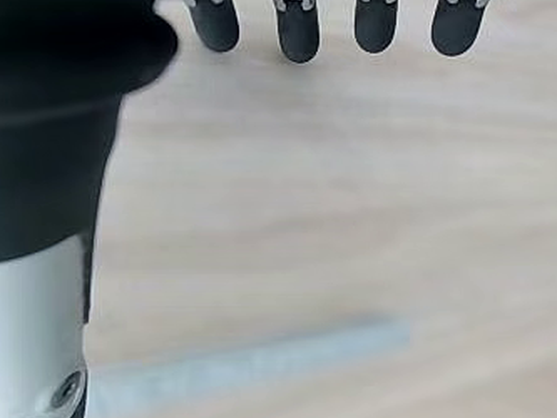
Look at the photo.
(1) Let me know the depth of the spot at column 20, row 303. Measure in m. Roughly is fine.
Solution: Its depth is about 0.06 m.
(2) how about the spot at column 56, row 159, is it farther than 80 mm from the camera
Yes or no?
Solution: no
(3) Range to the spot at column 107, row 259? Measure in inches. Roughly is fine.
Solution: It's roughly 7 in from the lens.
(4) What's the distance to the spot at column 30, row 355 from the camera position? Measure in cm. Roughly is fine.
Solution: I'd estimate 6 cm.
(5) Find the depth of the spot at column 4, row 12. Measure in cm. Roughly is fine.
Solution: Around 4 cm.
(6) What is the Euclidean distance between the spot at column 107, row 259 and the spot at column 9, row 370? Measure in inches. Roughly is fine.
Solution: About 4 in apart.
